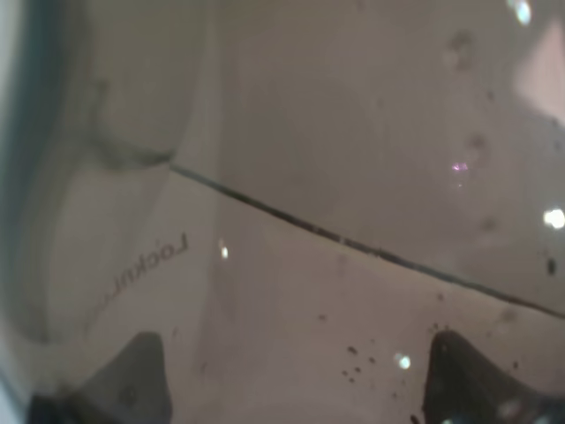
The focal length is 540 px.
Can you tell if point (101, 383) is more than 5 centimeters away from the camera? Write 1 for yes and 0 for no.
1

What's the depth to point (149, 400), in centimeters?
About 10.3 centimeters.

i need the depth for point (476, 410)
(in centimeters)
Roughly 9.4 centimeters.

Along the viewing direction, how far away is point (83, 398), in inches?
Point (83, 398) sits about 3.5 inches away.

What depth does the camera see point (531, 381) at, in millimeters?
Its depth is about 263 millimeters.

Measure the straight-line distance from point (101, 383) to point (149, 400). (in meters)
Just about 0.011 meters.

